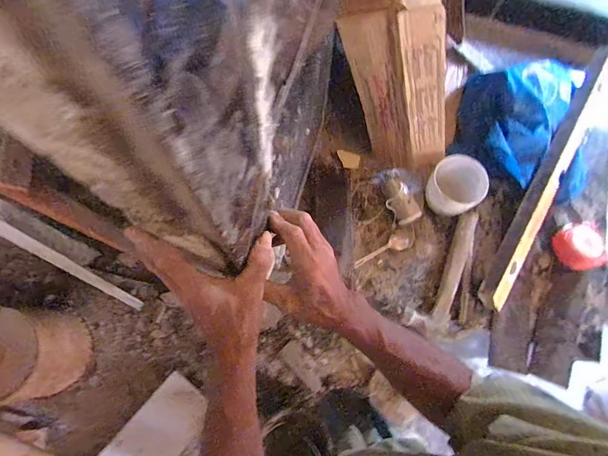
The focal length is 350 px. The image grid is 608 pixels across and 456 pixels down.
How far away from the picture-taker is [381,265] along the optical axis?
651mm

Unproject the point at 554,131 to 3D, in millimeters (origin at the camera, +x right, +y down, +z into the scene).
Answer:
(461, -175, 660)

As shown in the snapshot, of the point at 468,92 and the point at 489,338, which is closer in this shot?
the point at 489,338

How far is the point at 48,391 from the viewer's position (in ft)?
3.65

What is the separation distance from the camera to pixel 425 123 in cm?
58.6

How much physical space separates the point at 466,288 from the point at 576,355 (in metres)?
0.23

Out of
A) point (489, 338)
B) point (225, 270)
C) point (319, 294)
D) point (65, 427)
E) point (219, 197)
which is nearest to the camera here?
point (219, 197)

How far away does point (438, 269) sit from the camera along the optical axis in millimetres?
647

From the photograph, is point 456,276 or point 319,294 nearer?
point 319,294

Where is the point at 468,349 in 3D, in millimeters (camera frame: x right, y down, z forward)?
(287, 213, 601)

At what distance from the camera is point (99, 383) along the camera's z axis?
1.20 meters

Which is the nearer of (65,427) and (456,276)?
(456,276)

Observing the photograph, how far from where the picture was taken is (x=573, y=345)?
2.058 ft

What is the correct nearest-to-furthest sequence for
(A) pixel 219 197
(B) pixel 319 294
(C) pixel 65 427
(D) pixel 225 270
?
(A) pixel 219 197 < (D) pixel 225 270 < (B) pixel 319 294 < (C) pixel 65 427

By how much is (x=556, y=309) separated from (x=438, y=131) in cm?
39.4

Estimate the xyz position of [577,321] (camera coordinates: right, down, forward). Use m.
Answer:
(0.496, 0.171, 0.632)

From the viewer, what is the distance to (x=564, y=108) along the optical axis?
0.68 m

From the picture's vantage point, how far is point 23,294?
3.602 feet

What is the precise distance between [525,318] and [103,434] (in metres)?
1.36

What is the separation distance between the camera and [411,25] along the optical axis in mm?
456

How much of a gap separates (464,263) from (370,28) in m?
0.42

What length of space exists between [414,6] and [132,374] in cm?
136.9

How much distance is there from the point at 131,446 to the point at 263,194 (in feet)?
4.33
